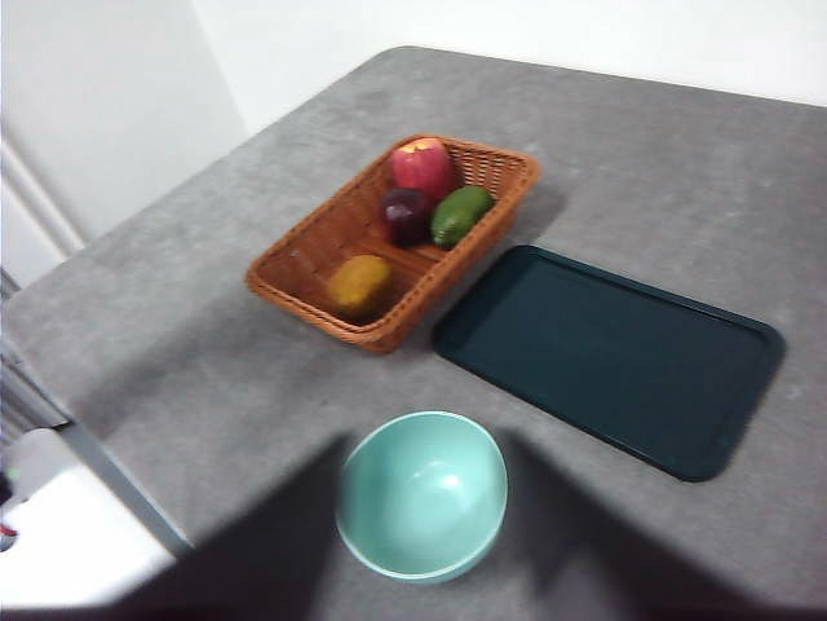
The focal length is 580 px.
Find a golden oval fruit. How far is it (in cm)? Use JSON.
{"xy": [358, 286], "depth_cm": 54.5}
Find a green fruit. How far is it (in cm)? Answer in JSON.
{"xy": [461, 215], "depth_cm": 58.2}
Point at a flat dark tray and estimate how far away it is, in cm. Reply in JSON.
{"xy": [607, 356], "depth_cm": 49.9}
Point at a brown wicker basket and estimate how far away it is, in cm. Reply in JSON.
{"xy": [304, 265], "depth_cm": 62.2}
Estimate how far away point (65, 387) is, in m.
0.606
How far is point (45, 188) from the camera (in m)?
1.248
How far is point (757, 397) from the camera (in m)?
0.445
